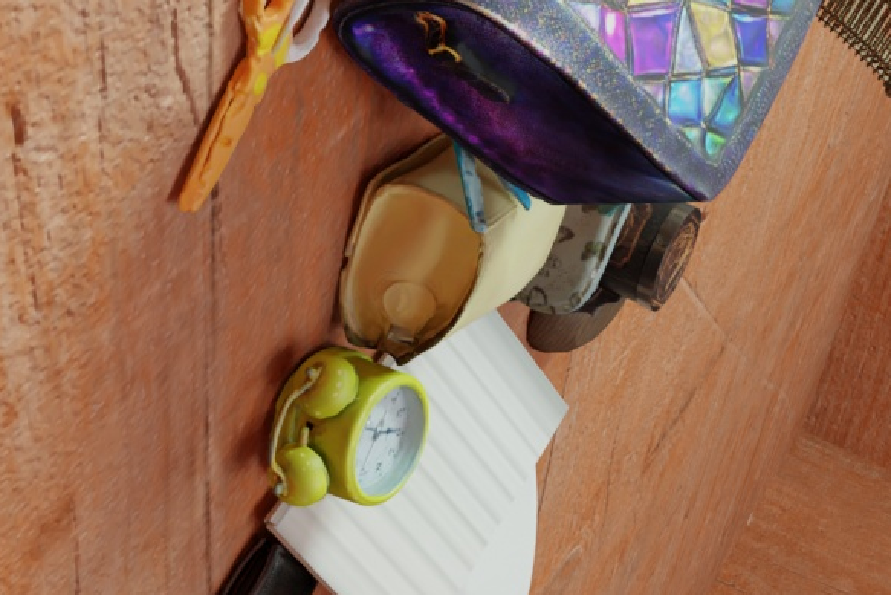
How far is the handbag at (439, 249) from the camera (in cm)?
78.4
